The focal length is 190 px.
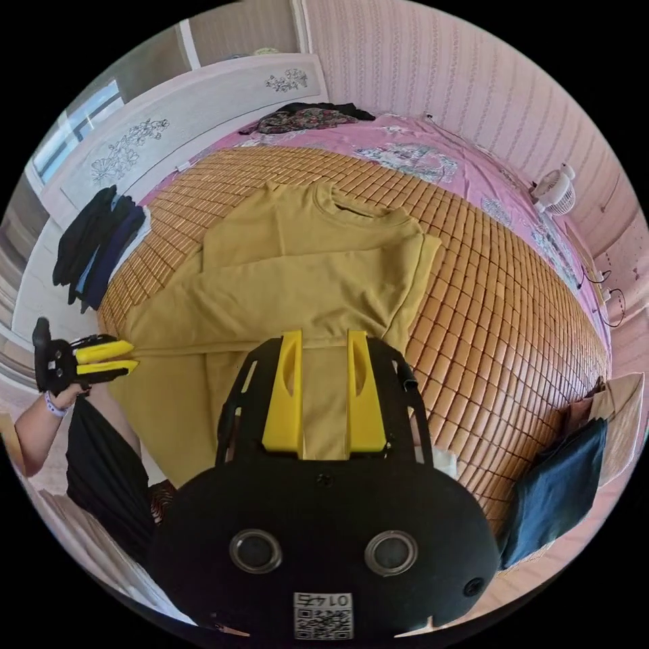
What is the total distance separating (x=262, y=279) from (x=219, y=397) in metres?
0.166

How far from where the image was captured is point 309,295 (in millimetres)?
243

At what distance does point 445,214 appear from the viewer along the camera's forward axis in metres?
0.288

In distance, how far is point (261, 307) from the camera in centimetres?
23.9

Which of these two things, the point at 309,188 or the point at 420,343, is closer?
the point at 420,343

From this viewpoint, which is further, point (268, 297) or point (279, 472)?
point (268, 297)

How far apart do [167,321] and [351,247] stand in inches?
12.33

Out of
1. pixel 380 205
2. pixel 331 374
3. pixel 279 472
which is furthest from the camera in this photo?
pixel 380 205

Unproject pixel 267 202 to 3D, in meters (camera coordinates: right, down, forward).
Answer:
(-0.118, -0.257, 0.319)

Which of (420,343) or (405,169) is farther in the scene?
(405,169)

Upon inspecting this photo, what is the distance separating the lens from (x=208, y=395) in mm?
207

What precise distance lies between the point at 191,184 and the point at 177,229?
251mm

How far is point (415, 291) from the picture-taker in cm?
23.3

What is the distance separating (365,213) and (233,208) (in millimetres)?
270

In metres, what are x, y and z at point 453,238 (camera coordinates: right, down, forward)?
(0.227, -0.165, 0.268)

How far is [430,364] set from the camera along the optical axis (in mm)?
208

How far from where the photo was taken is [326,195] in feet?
1.037

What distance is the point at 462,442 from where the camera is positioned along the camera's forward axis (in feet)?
0.559

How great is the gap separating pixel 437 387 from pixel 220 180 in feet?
2.202

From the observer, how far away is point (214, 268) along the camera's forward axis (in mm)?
265

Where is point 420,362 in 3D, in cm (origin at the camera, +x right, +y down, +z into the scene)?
(11.3, 3.8, 21.0)

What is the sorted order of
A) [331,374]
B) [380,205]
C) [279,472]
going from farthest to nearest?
[380,205], [331,374], [279,472]

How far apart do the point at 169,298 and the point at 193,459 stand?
251 mm
